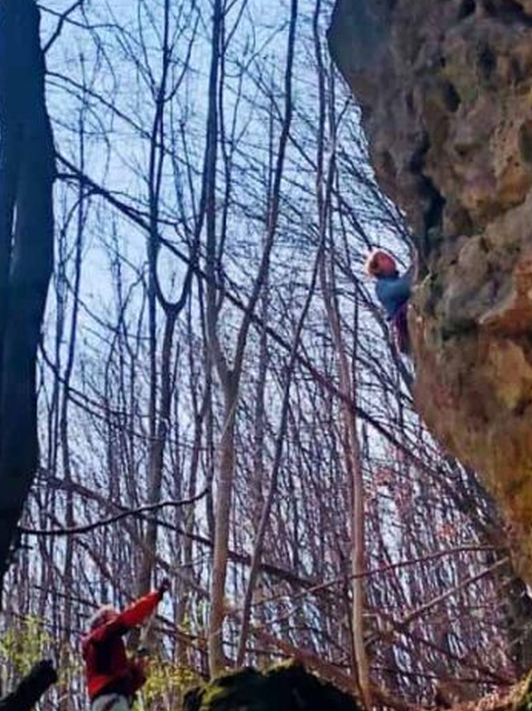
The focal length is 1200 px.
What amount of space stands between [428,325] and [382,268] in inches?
77.9

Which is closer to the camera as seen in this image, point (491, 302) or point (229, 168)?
point (491, 302)

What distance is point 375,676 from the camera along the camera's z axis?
14.1 m

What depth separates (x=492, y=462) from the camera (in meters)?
7.60

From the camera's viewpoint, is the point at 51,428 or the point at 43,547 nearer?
the point at 43,547

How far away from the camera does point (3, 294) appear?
5.69 meters

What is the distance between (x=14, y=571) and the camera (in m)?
12.6

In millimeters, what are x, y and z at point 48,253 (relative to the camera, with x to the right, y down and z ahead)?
(-1118, -526, 6095)

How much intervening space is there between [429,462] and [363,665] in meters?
5.35

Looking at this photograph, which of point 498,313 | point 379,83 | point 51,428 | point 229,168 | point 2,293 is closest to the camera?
point 2,293

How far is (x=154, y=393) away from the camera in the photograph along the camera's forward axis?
11.7 m

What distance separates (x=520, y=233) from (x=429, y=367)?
1.23 metres

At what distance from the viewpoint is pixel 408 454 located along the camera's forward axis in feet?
36.8

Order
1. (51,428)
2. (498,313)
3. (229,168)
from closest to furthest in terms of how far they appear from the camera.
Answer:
(498,313), (229,168), (51,428)

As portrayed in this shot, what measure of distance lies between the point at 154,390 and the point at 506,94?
5516 mm

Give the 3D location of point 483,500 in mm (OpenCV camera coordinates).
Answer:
(2181, 1460, 12492)

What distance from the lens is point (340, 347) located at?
9591mm

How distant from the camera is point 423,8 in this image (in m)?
7.99

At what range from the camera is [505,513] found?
25.6 feet

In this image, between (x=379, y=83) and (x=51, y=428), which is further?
(x=51, y=428)

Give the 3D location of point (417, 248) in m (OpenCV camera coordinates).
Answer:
(1.02, -0.73, 8.26)

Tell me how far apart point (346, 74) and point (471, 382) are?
8.39 feet

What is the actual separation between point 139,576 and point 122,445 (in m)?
2.55
